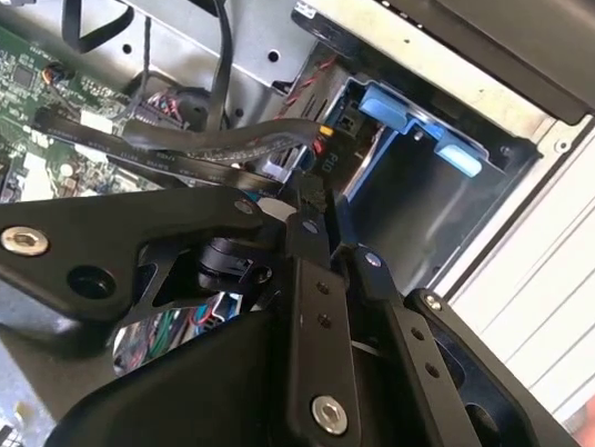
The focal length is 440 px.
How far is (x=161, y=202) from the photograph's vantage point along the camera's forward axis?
0.096 m

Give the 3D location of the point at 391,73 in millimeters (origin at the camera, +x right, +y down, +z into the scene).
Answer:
(32, -51, 150)

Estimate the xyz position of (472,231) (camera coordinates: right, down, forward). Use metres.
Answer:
(0.065, 0.003, 0.163)

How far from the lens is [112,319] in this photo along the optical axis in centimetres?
6.7

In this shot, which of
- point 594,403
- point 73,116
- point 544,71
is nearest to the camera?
point 544,71

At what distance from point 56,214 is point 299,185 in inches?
3.15

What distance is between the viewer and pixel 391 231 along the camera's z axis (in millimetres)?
233

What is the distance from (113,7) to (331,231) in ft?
0.755

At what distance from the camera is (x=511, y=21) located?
0.407 feet

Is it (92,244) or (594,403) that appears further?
(594,403)

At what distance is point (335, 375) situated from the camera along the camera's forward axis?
0.072 m

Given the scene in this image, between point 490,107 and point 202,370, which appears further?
point 490,107

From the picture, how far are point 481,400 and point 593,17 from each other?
0.112m

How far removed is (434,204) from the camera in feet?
0.680

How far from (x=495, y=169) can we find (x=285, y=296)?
0.354 ft

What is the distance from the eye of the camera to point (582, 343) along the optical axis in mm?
380

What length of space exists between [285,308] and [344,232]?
0.163 feet

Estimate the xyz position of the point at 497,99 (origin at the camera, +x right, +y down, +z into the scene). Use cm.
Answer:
(6.2, -3.8, 13.4)

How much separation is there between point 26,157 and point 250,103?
0.520ft

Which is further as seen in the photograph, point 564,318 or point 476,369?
point 564,318

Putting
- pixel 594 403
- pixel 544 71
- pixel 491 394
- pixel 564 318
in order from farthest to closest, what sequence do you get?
pixel 594 403 > pixel 564 318 > pixel 544 71 > pixel 491 394

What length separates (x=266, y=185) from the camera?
15.7cm

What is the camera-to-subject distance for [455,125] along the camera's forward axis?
0.502 ft
